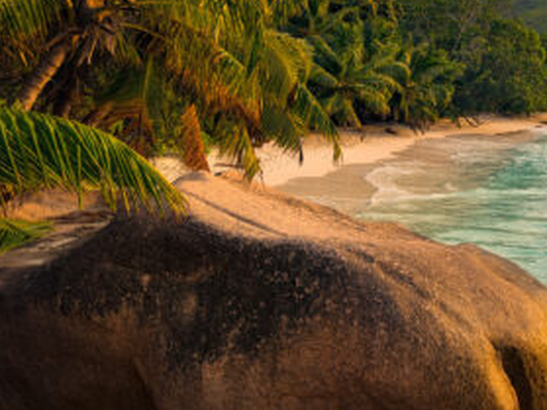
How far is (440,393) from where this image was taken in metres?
3.16

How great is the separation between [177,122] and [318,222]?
5520 mm

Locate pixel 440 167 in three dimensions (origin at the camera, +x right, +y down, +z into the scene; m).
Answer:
(6.21, -1.39, 20.24)

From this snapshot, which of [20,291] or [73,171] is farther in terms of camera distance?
[20,291]

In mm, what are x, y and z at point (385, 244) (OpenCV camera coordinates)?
(891, 294, 4381)

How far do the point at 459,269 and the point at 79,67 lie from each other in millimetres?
5643

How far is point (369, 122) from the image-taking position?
3228 centimetres

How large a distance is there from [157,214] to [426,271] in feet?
6.04

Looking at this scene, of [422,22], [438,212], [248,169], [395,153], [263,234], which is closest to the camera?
[263,234]

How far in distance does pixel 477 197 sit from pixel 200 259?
40.0ft

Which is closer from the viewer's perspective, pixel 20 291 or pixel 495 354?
pixel 495 354

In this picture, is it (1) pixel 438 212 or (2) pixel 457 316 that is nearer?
(2) pixel 457 316

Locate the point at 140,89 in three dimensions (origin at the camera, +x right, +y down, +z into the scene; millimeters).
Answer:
(-1741, -1728, 8998)

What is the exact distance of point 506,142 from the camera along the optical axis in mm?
30017

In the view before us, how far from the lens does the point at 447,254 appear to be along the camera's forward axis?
14.5 feet

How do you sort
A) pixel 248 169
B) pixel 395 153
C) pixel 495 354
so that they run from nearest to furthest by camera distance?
pixel 495 354 → pixel 248 169 → pixel 395 153

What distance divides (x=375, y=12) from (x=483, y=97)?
13449mm

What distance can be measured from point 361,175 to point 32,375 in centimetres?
1517

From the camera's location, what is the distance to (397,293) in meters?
3.47

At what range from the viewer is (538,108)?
148ft

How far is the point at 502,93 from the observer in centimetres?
4088

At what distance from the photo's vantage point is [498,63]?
4073 cm

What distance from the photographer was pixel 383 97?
25586mm
